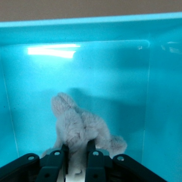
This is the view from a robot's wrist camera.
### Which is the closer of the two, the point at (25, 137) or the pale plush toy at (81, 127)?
the pale plush toy at (81, 127)

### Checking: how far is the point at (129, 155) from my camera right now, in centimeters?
approx. 25.0 cm

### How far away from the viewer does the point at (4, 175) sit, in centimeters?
approx. 9.2 cm

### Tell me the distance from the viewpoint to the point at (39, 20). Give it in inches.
approx. 8.0 in

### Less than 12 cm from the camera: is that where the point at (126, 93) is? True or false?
false

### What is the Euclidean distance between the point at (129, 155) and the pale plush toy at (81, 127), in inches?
approx. 5.9 in

